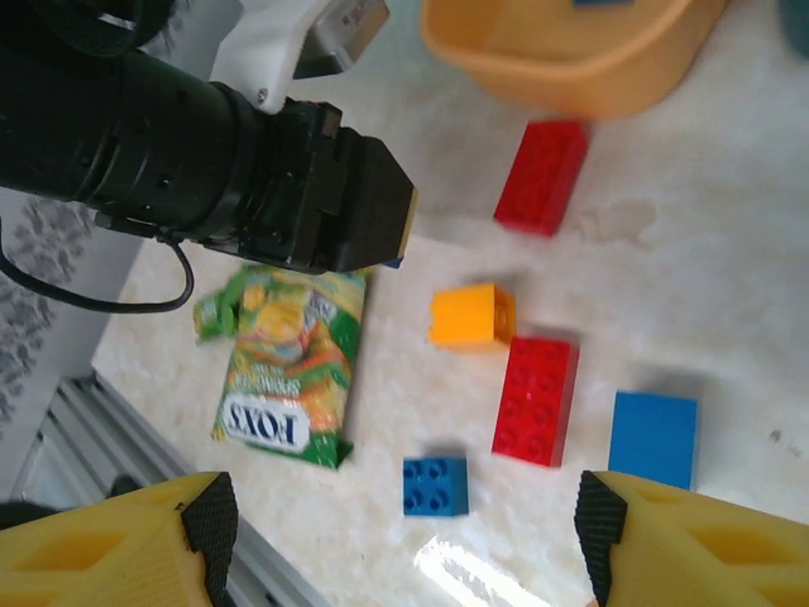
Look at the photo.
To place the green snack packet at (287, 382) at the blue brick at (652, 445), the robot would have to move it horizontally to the right in the image.
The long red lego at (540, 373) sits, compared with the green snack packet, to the right in the photo.
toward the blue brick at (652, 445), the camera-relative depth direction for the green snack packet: closer
